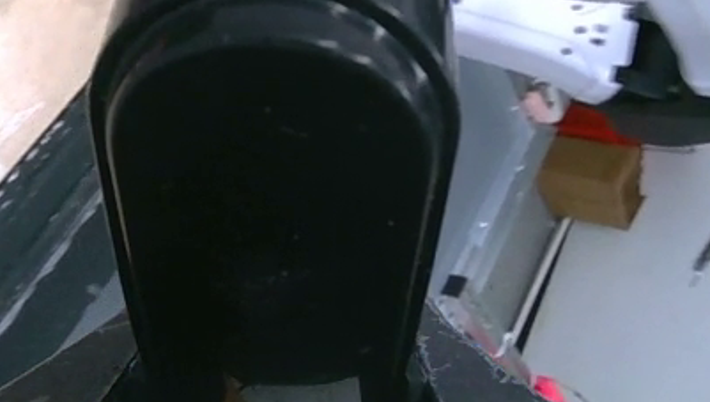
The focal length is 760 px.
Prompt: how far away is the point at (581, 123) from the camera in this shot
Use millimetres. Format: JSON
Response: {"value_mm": 2781}

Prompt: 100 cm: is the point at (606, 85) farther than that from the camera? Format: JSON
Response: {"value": false}

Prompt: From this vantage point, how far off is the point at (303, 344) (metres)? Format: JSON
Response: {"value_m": 0.084}

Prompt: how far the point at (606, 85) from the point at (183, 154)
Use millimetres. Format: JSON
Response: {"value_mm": 507}

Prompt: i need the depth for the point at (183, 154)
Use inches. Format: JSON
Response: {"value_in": 2.5}

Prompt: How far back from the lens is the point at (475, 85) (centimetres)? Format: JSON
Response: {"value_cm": 94.8}

